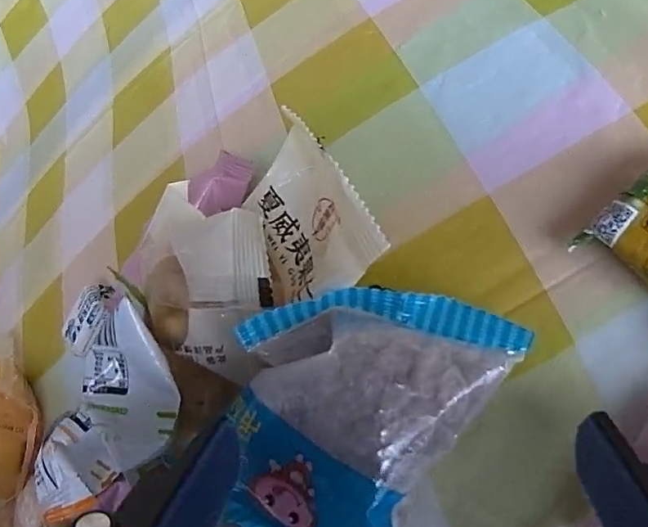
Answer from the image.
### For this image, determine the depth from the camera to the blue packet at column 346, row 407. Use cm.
11.4 cm

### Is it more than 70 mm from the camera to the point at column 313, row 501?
yes

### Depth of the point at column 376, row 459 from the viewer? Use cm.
10.8 cm

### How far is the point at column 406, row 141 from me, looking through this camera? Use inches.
7.0 in

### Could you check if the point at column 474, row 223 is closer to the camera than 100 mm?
no

